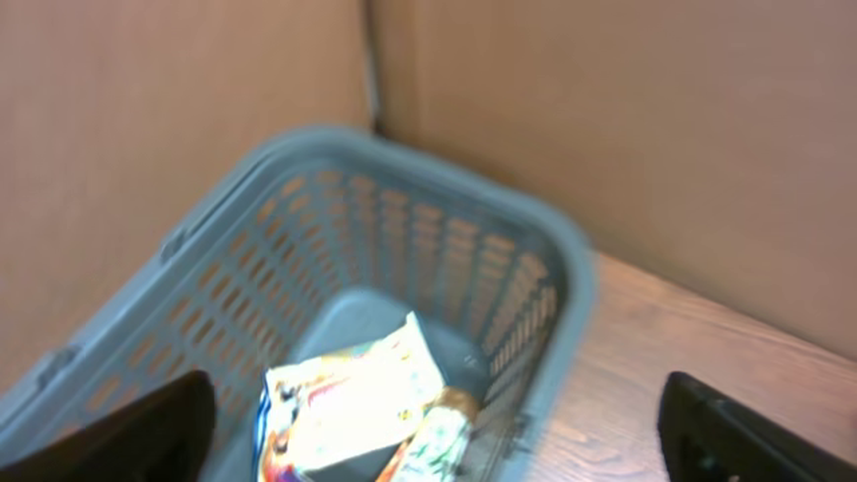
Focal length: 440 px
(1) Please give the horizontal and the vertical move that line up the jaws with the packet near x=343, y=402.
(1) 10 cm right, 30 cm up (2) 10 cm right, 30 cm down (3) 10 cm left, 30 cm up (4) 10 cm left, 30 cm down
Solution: 4
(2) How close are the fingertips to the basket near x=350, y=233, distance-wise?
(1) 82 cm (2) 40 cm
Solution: 2
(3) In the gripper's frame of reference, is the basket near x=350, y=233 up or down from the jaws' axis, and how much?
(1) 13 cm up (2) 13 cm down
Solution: 2
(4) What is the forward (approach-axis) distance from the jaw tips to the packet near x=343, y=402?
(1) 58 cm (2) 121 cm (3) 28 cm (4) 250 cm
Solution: 3
